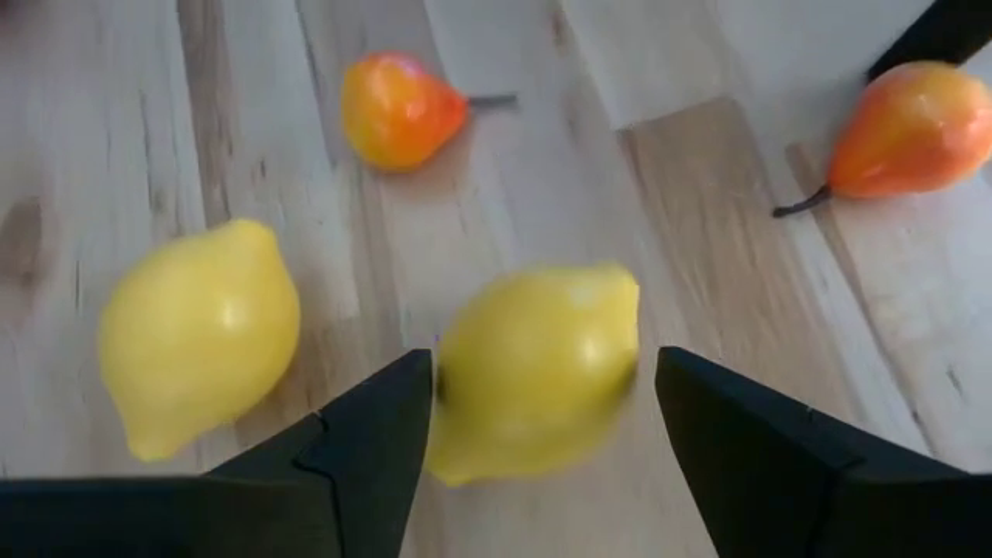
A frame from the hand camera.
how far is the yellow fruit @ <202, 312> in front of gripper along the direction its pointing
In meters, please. 0.010 meters ahead.
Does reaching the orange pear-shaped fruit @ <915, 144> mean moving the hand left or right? It's right for the orange pear-shaped fruit @ <915, 144>.
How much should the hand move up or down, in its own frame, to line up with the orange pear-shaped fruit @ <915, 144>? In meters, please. It's 0.044 meters up.
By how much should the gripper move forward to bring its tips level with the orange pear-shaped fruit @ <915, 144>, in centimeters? 2.7 centimeters or so.
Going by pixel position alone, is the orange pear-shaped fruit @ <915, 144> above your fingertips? Yes.
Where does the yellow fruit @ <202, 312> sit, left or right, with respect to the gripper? Left.
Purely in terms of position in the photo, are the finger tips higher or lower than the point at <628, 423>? The finger tips are higher in the photo.
